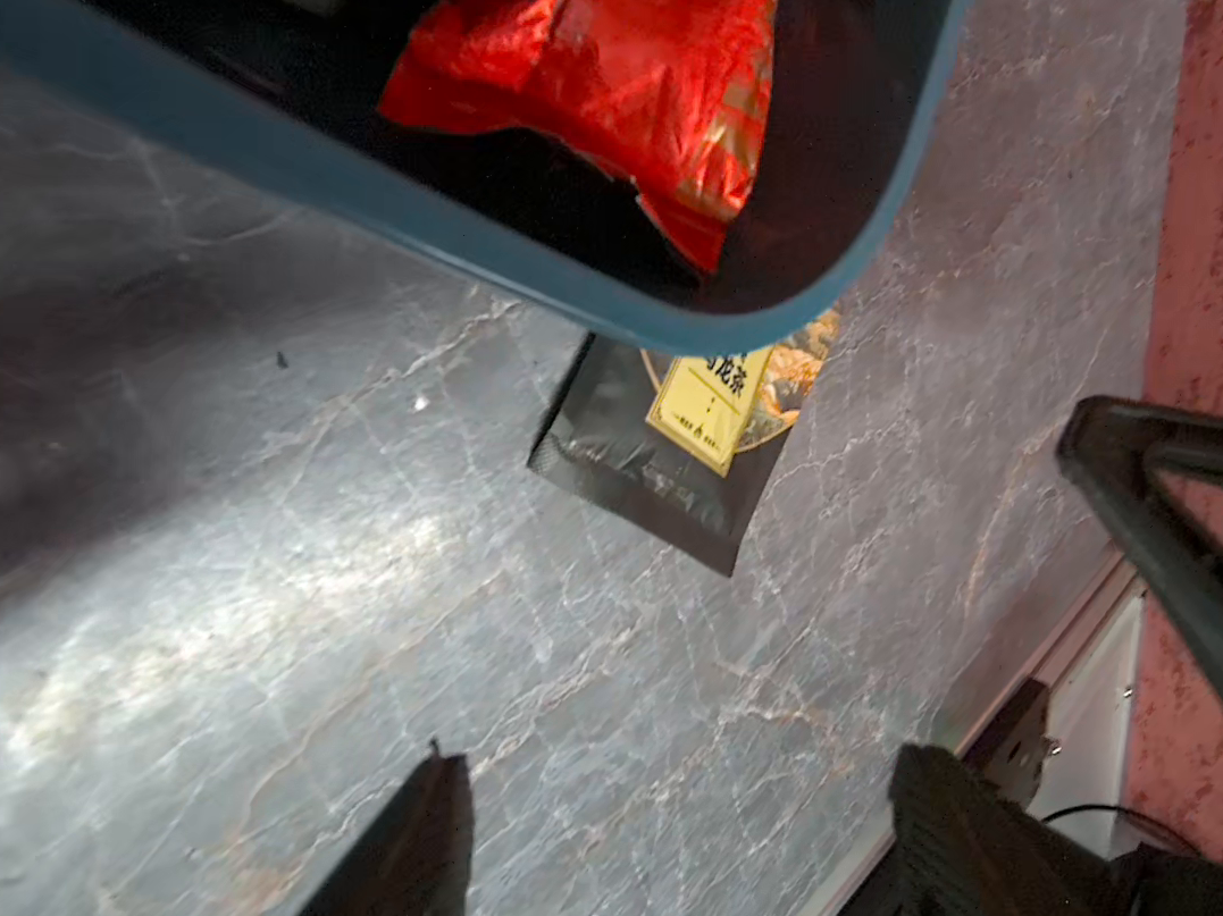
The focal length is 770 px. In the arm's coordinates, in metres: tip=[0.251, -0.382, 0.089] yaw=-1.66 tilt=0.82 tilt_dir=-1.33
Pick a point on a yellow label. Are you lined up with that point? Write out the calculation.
Yellow label: at (712, 386)
Where the gripper would land if it went straight down: (402, 568)
Gap right in the image ≈ 0.081 m
Gap up in the image ≈ 0.020 m
Image right, in the arm's axes = (cos(yaw), sin(yaw)) = (cos(-1.66), sin(-1.66)) = (-0.089, -0.996)
Image up, in the arm's axes = (-sin(yaw), cos(yaw)) = (0.996, -0.089)
Move = gap right · image right + gap up · image up = 0.081 · (-0.089, -0.996) + 0.020 · (0.996, -0.089) = (0.013, -0.082) m
Target = tip + move = (0.251, -0.382) + (0.013, -0.082) = (0.264, -0.464) m
Length of the move = √(0.013² + (-0.082)²) = 0.083 m
Lined up (within 0.02 m)? 0.083 ≥ 0.02, so no
